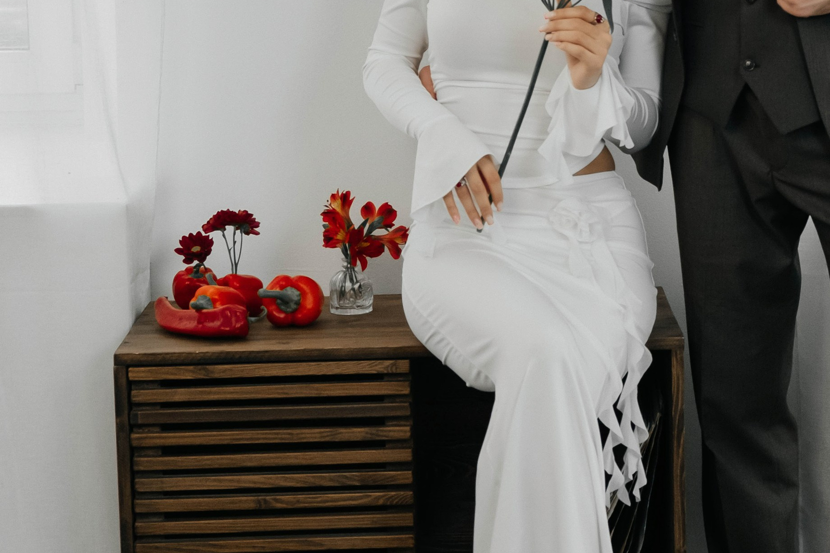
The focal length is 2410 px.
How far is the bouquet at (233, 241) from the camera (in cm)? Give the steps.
Edges: (245, 209), (251, 315)
Actual size: about 16.1 cm
Apparent size = sqrt((251 - 245)^2 + (315 - 209)^2) = 106 px
Depth = focal length * actual size / apparent size = 2410 * 16.1 / 106 = 366.0 cm
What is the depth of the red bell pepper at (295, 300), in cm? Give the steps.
Edges: (259, 298), (323, 298)
Actual size: about 9.5 cm
Apparent size = 323 - 259 = 64 px
Depth = focal length * actual size / apparent size = 2410 * 9.5 / 64 = 357.7 cm
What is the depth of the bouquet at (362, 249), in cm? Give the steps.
Edges: (349, 191), (349, 315)
Actual size: about 18.7 cm
Apparent size = 315 - 191 = 124 px
Depth = focal length * actual size / apparent size = 2410 * 18.7 / 124 = 363.4 cm
